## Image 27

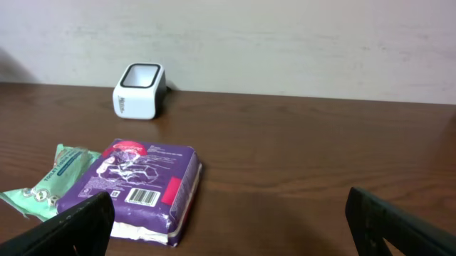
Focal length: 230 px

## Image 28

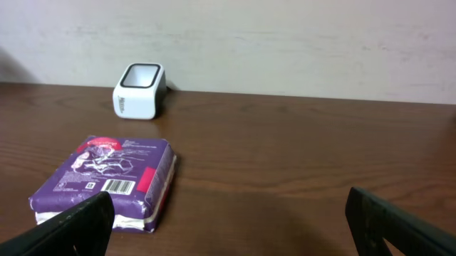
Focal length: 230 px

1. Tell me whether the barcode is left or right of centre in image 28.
left
